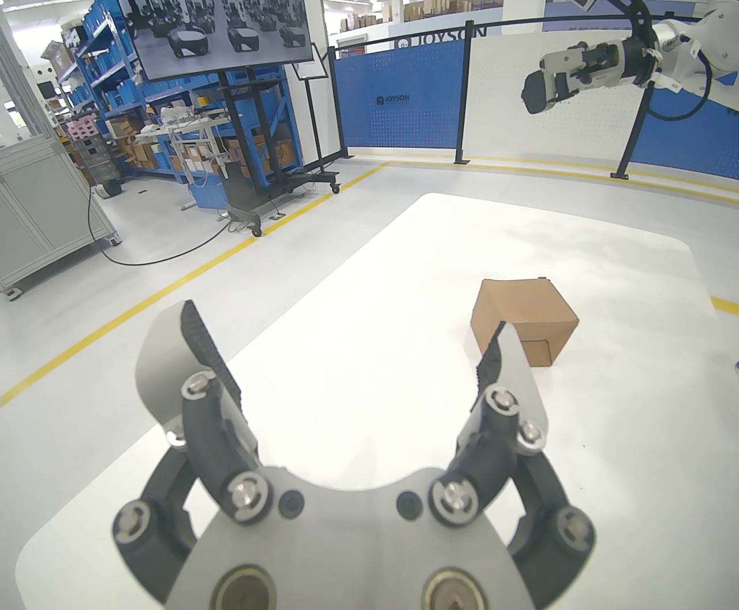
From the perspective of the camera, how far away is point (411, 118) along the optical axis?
115.46 inches

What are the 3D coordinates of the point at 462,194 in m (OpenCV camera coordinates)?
(0.927, -0.979, 2.304)

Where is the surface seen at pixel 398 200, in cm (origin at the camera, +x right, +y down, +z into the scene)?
(38.7, -94.6, 236.3)

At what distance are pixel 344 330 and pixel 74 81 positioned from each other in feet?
13.096

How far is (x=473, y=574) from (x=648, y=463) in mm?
347

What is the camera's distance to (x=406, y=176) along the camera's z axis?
9.198 ft

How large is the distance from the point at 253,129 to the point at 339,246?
1.499m

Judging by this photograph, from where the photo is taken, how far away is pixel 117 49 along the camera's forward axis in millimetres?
2034

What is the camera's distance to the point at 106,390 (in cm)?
107.5

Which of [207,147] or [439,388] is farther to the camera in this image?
[207,147]

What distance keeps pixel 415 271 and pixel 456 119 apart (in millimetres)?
3010

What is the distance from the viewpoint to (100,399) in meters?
1.044

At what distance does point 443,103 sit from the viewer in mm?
2667

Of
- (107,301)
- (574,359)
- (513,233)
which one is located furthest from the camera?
(107,301)

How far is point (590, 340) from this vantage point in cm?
36.0

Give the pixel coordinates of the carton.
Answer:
(522,322)

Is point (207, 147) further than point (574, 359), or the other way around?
point (207, 147)

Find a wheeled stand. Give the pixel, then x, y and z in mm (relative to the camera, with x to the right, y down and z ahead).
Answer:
(257, 194), at (-829, -1008, 2377)

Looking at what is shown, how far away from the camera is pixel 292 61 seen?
2083mm
